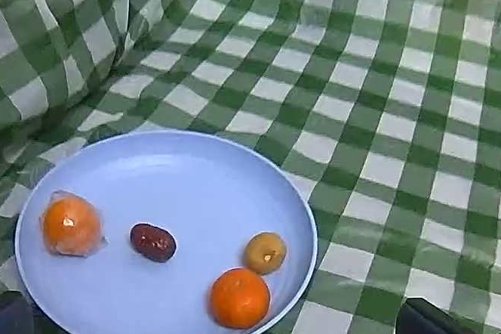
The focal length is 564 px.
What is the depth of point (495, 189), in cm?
43.7
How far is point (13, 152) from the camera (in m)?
0.435
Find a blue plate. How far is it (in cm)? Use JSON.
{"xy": [176, 153], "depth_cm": 43.8}
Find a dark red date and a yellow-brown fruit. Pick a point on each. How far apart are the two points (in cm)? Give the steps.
Dark red date: at (152, 240), depth ≈ 36.6 cm
Yellow-brown fruit: at (265, 252), depth ≈ 36.0 cm
Difference in the image plane ≈ 7.4 cm
Depth difference = 36.6 − 36.0 = 0.6 cm
Distance = √(difference in the image plane² + depth difference²) = √(7.4² + 0.6²) = 7.4 cm
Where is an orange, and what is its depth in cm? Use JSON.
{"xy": [238, 297], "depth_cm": 32.7}
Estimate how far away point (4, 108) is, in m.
0.392
